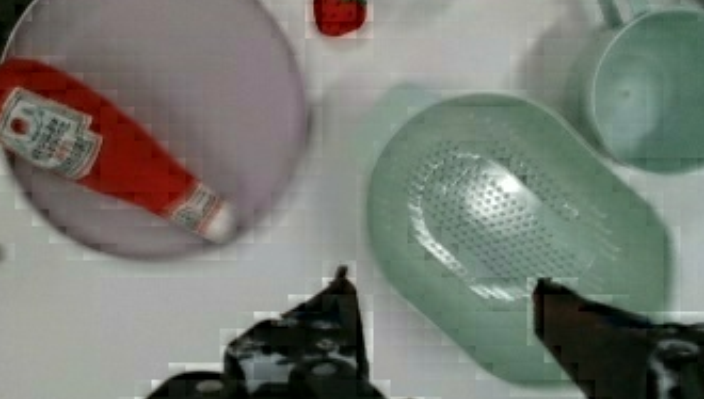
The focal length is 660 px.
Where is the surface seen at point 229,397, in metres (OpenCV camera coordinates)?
(-0.019, 0.030, 0.101)

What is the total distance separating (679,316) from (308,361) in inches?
22.27

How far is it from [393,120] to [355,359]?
473 mm

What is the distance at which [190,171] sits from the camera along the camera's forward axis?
0.558 m

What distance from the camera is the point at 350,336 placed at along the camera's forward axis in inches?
4.98

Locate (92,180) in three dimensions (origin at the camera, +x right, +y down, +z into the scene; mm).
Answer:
(-206, -15, 515)

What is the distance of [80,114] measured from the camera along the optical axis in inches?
19.81

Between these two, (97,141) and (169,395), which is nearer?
(169,395)

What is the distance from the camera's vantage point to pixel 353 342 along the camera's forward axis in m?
0.124

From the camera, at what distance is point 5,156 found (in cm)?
54.2

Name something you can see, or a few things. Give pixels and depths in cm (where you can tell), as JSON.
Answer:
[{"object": "strainer", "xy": [510, 225], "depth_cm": 55.5}, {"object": "strawberry", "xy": [340, 7]}]

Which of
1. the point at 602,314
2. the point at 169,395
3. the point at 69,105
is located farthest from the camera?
the point at 69,105

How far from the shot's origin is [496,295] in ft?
1.809

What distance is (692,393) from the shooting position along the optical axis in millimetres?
115

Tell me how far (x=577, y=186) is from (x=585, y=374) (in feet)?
1.314

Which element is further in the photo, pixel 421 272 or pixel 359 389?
pixel 421 272

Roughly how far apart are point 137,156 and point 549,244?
34.3 cm

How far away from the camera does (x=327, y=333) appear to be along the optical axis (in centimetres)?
12.7
